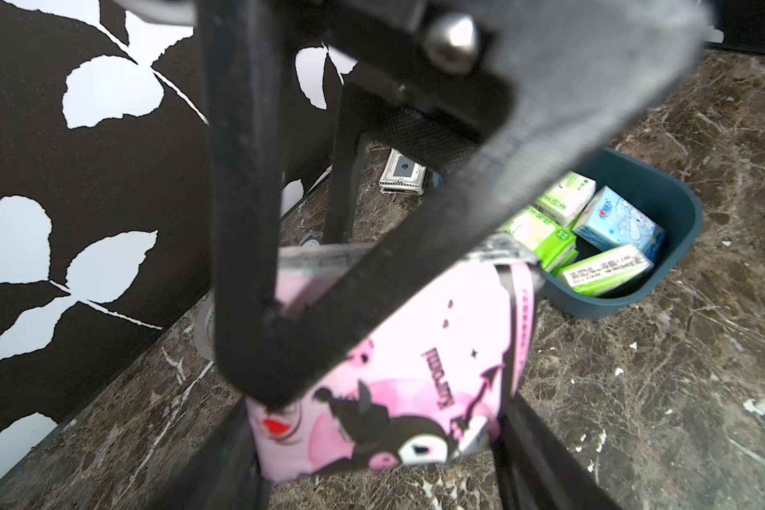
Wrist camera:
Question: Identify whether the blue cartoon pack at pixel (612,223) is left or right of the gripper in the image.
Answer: Right.

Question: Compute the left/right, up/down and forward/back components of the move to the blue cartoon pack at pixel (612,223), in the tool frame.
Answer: Right by 22.3 centimeters, down by 6.3 centimeters, forward by 22.1 centimeters.

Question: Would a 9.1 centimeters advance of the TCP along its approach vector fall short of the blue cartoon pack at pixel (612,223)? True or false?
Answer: True.

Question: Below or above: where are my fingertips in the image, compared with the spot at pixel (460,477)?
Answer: Above.

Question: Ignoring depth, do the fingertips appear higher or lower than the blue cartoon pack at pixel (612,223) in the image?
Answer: Lower.

